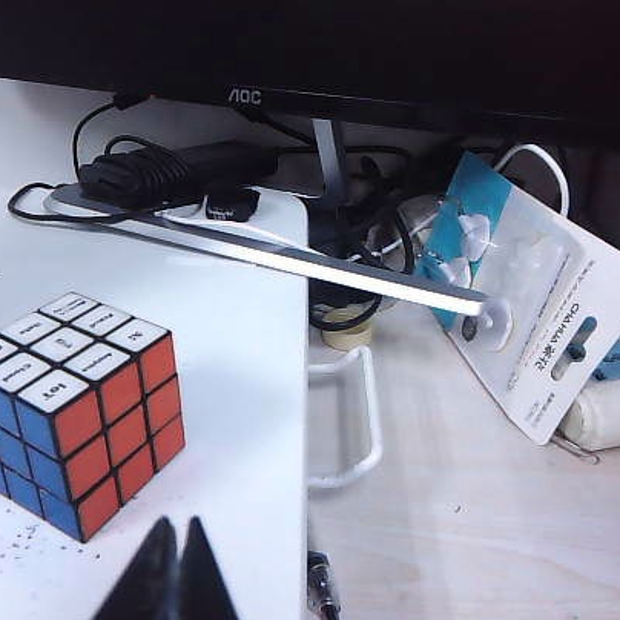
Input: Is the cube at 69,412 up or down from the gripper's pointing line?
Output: down
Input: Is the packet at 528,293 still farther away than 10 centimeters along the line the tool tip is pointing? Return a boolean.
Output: true
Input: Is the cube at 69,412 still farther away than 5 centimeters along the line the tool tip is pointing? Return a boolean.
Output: true
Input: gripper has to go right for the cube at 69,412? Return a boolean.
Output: false
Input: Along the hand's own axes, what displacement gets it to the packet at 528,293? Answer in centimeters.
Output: right by 15.7; down by 13.4; forward by 25.2
